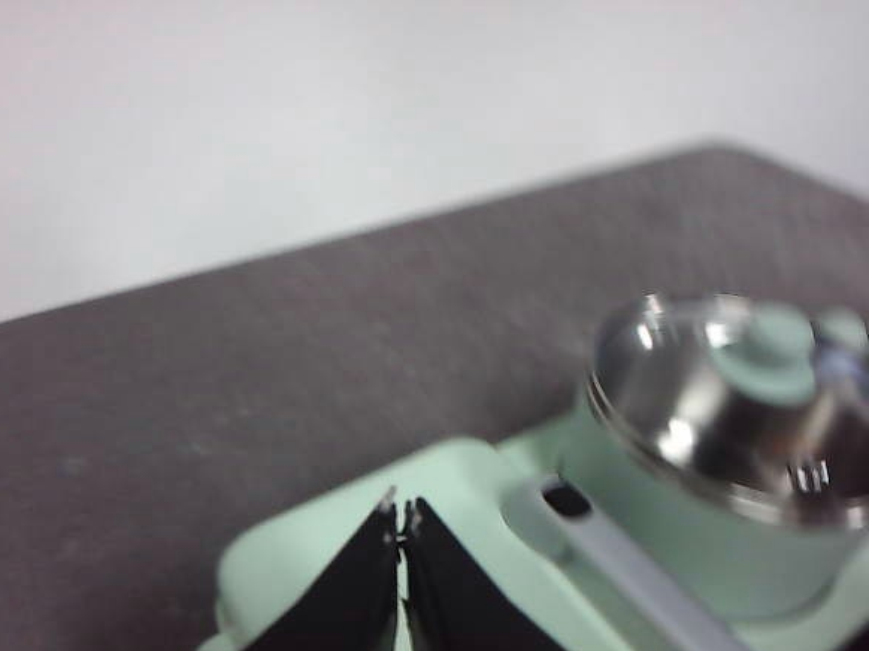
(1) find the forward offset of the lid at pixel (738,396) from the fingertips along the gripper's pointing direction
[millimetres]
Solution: 199 mm.
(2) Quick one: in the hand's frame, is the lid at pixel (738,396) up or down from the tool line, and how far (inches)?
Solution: 2.4 in down.
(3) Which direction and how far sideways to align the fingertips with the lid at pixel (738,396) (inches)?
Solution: 6.4 in right.
